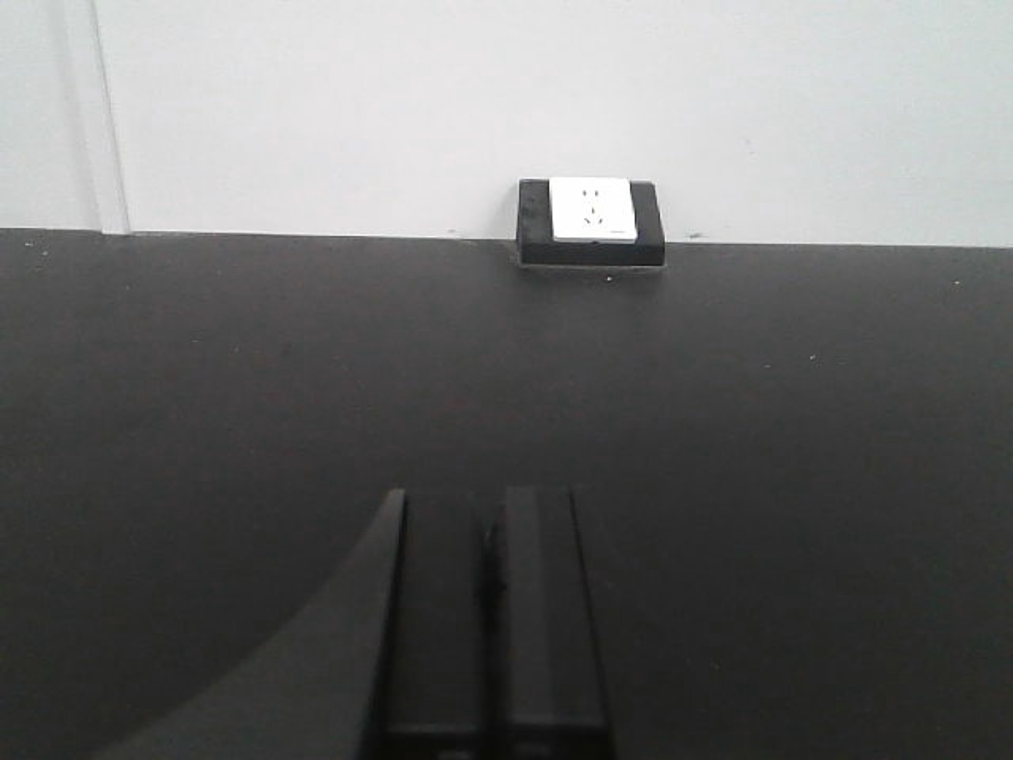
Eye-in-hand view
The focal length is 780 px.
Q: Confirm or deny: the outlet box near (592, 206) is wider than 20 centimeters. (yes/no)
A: no
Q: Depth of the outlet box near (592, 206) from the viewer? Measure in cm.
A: 80.5 centimeters
